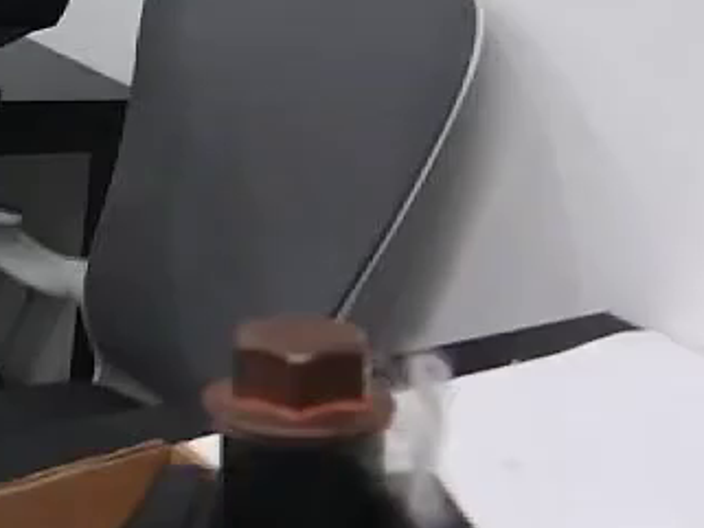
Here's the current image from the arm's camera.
Q: how about the surface at x=466, y=18, is it farther than 18 inches from the camera
A: Yes
Q: Where along the depth axis is the surface at x=38, y=461, counting from the camera? Tell me briefly.
A: The depth is 21.6 inches.
Q: From the camera, how far is the surface at x=674, y=469? Tell me briefly.
A: About 25.1 inches.
